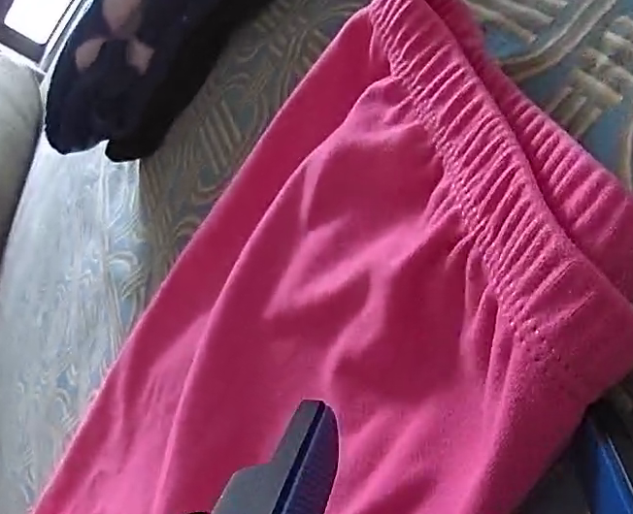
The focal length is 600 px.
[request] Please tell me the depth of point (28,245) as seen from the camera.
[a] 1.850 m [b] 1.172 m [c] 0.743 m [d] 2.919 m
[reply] c
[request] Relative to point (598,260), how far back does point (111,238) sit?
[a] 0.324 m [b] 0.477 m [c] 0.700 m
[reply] a
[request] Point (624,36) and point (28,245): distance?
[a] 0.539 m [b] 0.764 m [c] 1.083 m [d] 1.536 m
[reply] b
